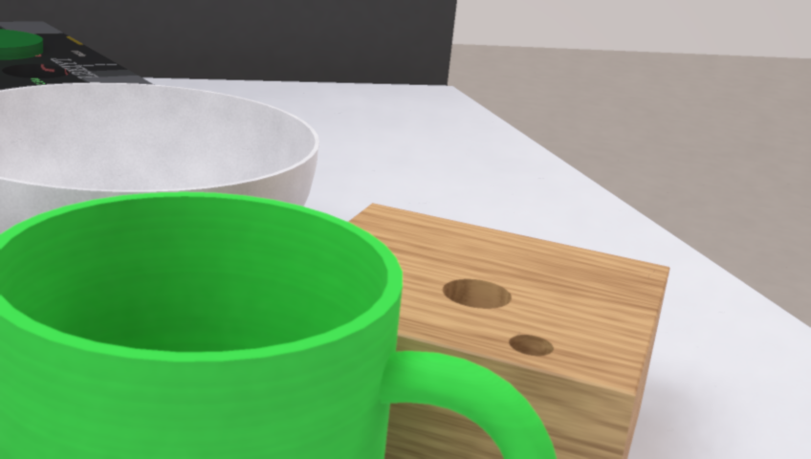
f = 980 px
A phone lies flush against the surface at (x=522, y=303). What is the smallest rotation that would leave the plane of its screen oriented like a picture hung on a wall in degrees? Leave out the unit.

90

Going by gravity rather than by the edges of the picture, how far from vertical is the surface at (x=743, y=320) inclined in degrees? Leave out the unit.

90

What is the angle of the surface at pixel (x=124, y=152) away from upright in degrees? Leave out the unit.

24

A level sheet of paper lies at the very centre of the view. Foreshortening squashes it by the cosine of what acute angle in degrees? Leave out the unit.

69

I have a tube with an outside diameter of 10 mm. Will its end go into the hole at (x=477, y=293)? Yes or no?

Yes

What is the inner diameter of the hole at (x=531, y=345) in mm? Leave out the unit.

11

